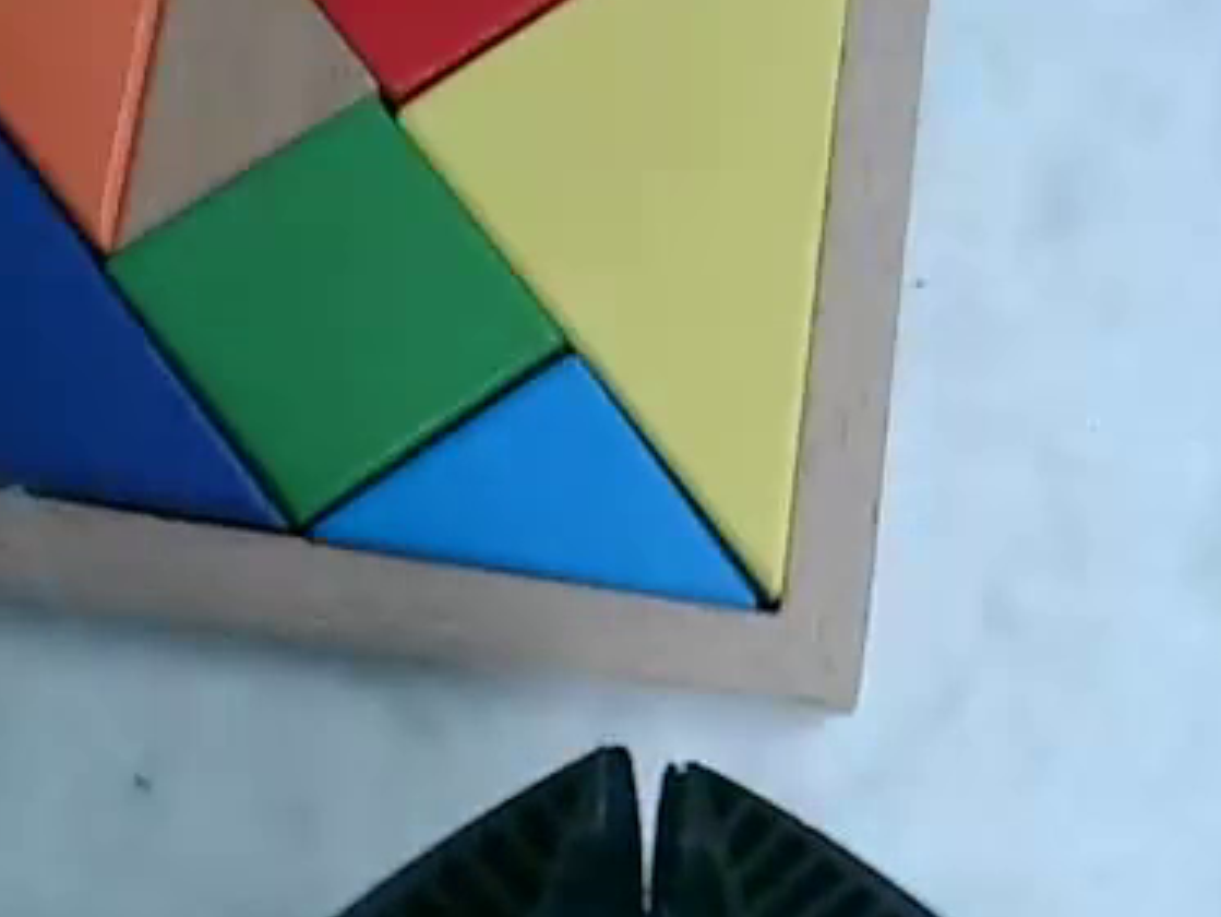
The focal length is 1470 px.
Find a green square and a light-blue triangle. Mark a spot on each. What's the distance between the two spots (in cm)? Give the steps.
Green square: pixel (328, 296), depth ≈ 16.2 cm
Light-blue triangle: pixel (538, 486), depth ≈ 16.1 cm
Offset across the image ≈ 3.1 cm
Depth offset = 16.2 − 16.1 = 0.1 cm
Straight-line distance = √(offset across the image² + depth offset²) = √(3.1² + 0.1²) = 3.1 cm
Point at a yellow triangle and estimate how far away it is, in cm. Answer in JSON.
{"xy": [656, 185], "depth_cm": 16.8}
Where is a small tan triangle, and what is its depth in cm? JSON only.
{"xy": [234, 90], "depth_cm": 16.6}
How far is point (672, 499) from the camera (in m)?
0.162
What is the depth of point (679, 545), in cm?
16.1
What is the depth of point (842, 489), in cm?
16.4
